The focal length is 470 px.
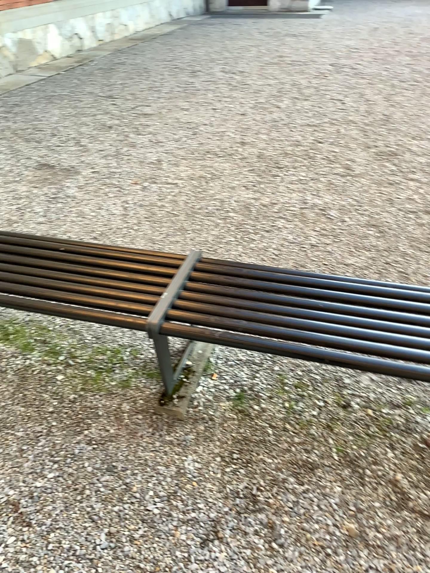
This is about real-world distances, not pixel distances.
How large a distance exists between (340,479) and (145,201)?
8.52 feet

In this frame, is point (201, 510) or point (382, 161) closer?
point (201, 510)

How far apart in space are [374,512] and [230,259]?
169 cm

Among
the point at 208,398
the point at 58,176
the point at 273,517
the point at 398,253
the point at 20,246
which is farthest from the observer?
the point at 58,176

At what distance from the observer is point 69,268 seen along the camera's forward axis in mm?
1998

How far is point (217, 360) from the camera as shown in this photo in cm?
218

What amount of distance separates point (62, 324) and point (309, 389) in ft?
4.19

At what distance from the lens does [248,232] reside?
3.21 m

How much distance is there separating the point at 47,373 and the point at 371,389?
4.70ft

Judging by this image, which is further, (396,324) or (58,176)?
(58,176)

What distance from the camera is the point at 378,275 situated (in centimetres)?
273

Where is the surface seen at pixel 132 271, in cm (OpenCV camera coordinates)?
(-34, -4, 197)

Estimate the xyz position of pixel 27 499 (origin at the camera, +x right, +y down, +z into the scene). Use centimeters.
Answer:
(-65, 76, 164)

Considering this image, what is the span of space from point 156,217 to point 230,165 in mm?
1141

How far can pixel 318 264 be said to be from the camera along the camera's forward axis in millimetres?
2838

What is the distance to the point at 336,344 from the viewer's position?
157 centimetres

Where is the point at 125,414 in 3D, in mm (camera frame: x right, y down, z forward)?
(-366, 552, 1953)

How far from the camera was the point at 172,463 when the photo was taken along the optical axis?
5.74 ft

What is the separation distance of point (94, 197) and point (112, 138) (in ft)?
4.85

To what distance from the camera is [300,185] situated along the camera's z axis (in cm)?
385

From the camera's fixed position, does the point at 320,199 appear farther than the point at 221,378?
Yes

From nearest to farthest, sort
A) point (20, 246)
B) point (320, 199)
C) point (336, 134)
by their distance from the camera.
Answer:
point (20, 246) → point (320, 199) → point (336, 134)

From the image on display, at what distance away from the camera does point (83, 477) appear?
1705 millimetres
